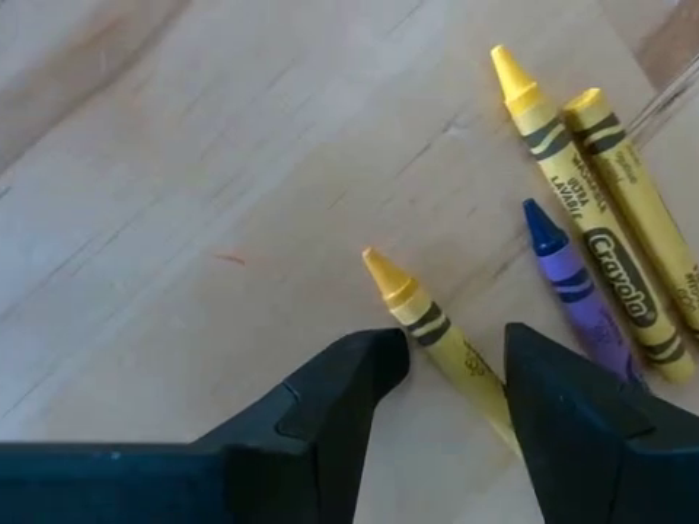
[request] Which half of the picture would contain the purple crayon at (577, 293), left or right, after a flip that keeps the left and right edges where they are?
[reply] right
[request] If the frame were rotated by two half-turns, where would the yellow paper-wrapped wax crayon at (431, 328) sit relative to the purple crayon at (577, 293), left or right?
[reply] left
